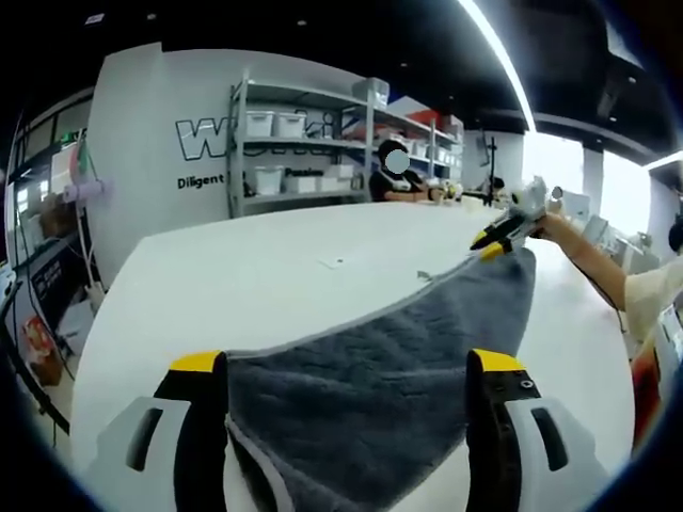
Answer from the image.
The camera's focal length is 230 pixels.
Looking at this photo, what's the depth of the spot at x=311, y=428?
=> 126 millimeters.
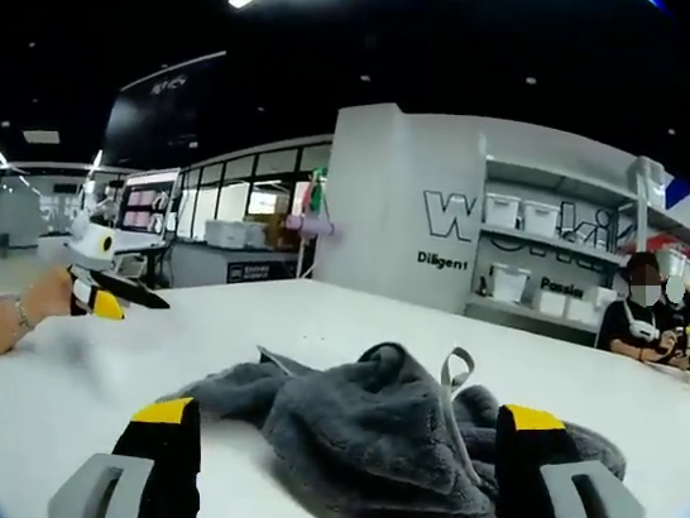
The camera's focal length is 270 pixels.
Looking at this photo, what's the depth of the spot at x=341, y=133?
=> 2939 millimeters.
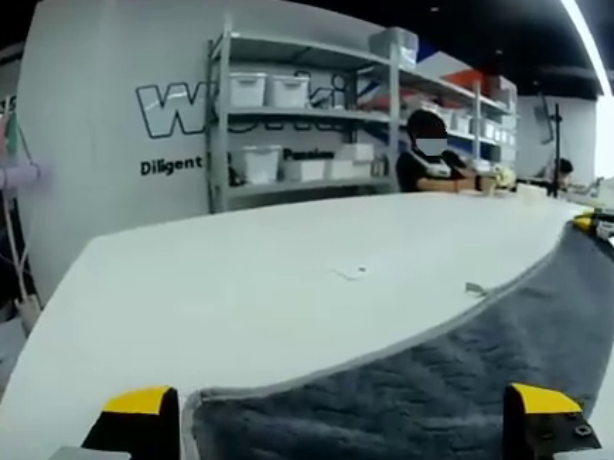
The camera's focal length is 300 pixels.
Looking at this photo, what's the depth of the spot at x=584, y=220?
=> 417 millimeters.
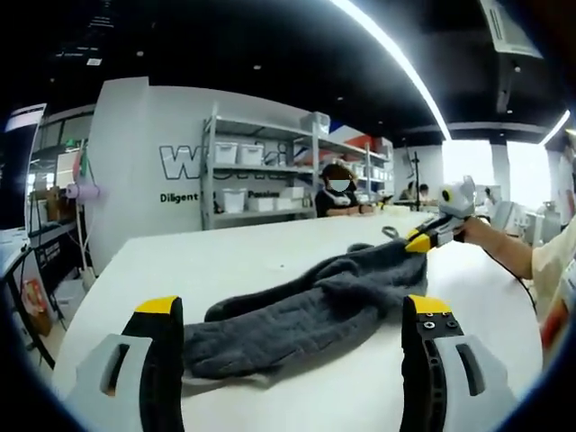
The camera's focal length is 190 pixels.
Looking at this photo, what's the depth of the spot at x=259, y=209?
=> 2390 millimeters.
